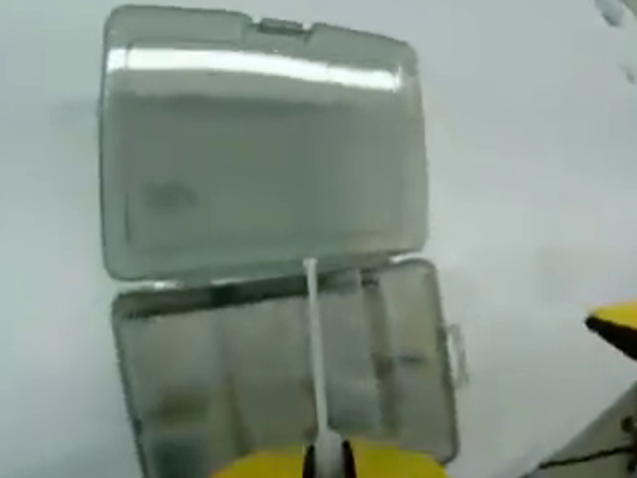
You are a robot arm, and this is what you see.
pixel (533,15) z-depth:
475mm
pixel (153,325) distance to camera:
199mm
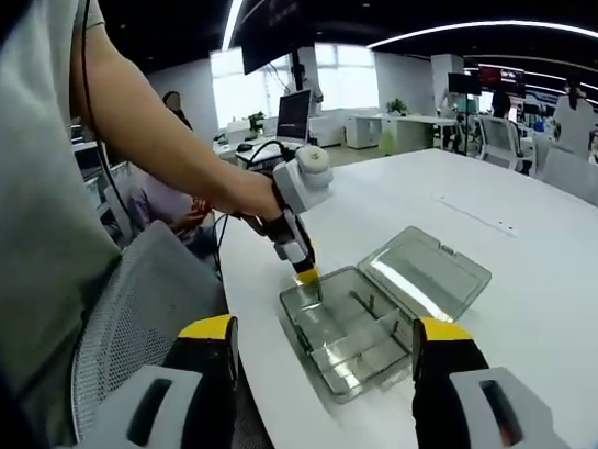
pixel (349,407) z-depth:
186mm
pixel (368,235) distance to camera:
476mm
